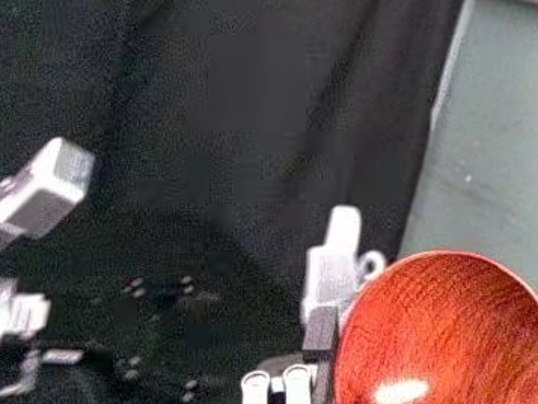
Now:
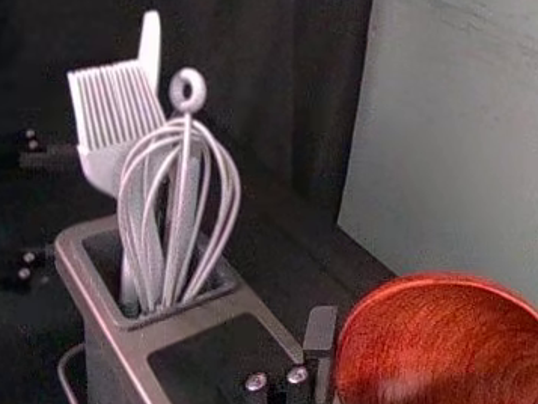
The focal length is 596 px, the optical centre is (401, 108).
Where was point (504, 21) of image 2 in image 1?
[534, 219]
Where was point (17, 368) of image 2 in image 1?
out of view
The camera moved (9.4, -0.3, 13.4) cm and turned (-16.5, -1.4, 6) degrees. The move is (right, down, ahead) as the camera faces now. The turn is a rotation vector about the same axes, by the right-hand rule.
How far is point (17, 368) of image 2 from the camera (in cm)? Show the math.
Match in image 1: out of view, so can't triangulate
Estimated depth ~ 37.7 cm
